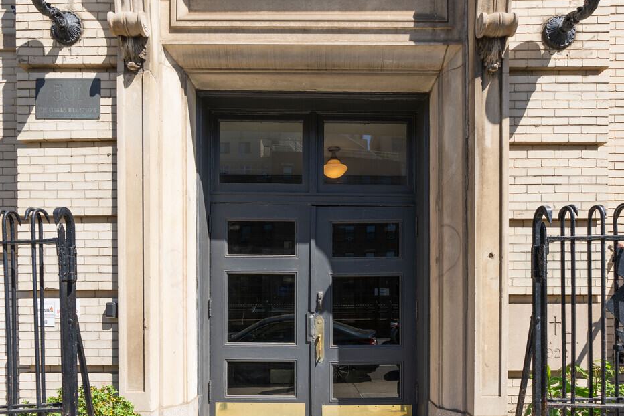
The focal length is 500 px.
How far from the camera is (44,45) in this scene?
4156 millimetres

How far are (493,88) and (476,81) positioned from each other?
0.15 metres

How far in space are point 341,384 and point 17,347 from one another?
2.87 m

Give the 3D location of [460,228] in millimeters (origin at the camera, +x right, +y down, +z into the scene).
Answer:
(1220, 169, 4113)

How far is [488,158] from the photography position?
4.01 meters

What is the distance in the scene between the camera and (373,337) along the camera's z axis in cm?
481

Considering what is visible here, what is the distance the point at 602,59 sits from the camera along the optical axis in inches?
161

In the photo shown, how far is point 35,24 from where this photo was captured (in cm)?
416

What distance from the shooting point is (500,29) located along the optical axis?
387 centimetres

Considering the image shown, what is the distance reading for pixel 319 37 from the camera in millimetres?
4185

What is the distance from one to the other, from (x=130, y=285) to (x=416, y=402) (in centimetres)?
282

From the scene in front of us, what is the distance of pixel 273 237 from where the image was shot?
4820mm

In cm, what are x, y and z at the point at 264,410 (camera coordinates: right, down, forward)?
(-45, 193, 476)

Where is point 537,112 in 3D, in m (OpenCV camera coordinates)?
(1.85, -0.79, 4.10)

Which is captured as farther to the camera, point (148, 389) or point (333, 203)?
point (333, 203)

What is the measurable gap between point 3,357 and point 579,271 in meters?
4.97

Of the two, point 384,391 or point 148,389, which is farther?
point 384,391

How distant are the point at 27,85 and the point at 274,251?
8.41 feet

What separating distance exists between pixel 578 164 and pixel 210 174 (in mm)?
3232

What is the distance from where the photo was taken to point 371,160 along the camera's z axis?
491cm
